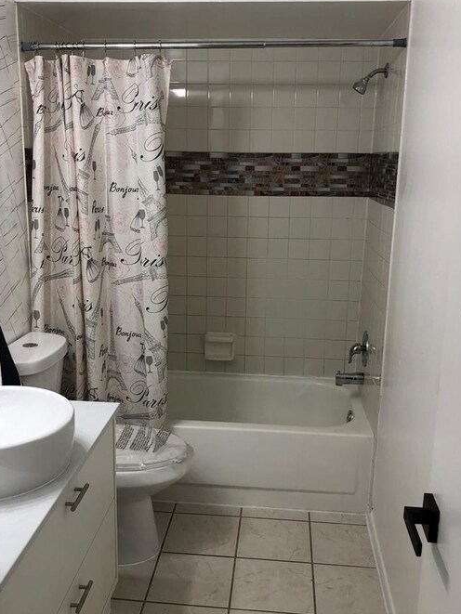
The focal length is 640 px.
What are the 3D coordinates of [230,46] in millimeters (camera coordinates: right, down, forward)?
(-3, -1029, 2538)

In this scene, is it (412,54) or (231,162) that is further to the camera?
(231,162)

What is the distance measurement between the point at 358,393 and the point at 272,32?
183 centimetres

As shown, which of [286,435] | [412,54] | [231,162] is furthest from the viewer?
[231,162]

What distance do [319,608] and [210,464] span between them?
2.73 ft

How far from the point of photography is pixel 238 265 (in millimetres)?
3561

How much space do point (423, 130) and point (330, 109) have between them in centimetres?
131

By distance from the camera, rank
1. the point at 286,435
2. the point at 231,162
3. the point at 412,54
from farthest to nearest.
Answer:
the point at 231,162 → the point at 286,435 → the point at 412,54

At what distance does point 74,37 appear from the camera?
317 cm

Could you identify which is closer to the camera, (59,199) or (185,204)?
(59,199)

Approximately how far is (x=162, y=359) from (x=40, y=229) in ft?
2.46

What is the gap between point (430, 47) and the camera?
6.72 feet

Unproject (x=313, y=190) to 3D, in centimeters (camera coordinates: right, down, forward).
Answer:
(44, -62, 344)

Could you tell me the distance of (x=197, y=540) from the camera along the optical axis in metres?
2.75

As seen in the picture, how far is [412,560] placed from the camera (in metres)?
2.01

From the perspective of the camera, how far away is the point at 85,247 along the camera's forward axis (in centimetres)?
265

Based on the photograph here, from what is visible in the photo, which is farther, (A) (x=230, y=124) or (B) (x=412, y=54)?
(A) (x=230, y=124)

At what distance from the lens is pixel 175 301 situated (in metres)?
3.66

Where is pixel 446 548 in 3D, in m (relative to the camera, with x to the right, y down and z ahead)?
(0.37, 0.42, 1.11)

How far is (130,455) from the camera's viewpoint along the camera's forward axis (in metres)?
2.51

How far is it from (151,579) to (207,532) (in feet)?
1.28

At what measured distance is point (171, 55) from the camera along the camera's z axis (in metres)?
3.34

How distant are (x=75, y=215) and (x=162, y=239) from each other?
376mm
